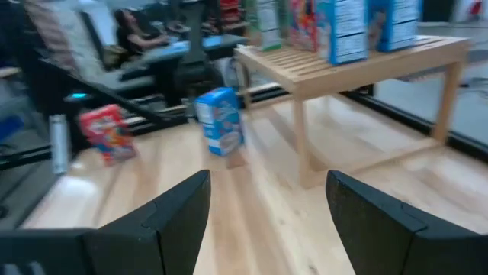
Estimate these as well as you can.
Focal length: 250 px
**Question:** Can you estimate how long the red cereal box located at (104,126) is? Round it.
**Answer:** around 0.13 metres

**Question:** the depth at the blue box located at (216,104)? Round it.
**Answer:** around 0.47 metres

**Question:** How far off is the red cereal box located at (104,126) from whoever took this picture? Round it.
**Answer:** around 0.53 metres

